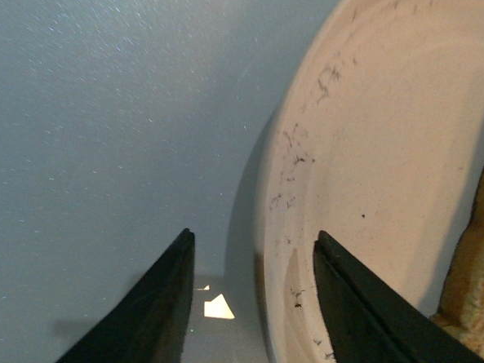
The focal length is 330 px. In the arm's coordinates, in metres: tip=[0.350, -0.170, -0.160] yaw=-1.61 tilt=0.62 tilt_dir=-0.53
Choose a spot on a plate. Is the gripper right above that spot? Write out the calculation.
Plate: at (374, 159)
Going straight down, the gripper lands at: (232, 231)
Gap right in the picture ~ 0.055 m
Gap up in the picture ~ 0.028 m
Picture right, in the arm's axes = (cos(yaw), sin(yaw)) = (cos(-1.61), sin(-1.61)) = (-0.039, -0.999)
Picture up, in the arm's axes = (-sin(yaw), cos(yaw)) = (0.999, -0.039)
Move = gap right * picture right + gap up * picture up = 0.055 * (-0.039, -0.999) + 0.028 * (0.999, -0.039) = (0.026, -0.056) m
New position = tip + move = (0.350, -0.170) + (0.026, -0.056) = (0.376, -0.226) m
Distance to move = sqrt(0.026**2 + (-0.056)**2) = 0.062 m
Lined up (within 0.02 m)? 0.062 >= 0.02, so no
